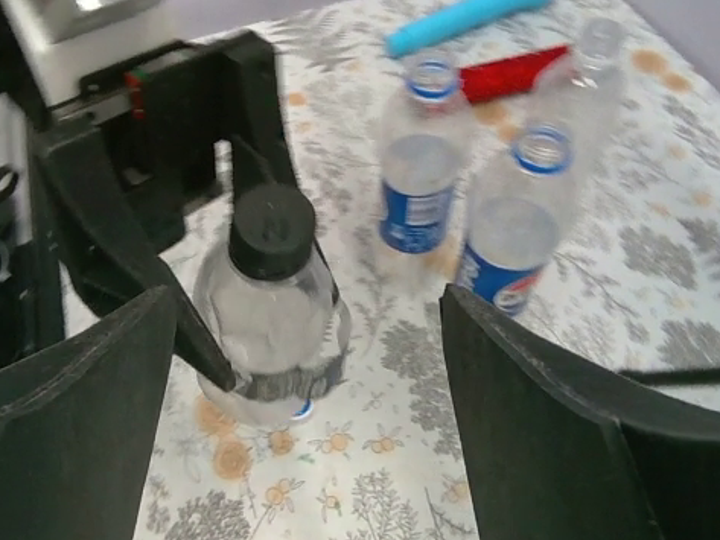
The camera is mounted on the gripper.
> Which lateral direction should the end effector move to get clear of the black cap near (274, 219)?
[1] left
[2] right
2
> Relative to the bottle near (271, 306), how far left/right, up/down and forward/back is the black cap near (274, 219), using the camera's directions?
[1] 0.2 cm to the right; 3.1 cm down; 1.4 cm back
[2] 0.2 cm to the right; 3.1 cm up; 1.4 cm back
2
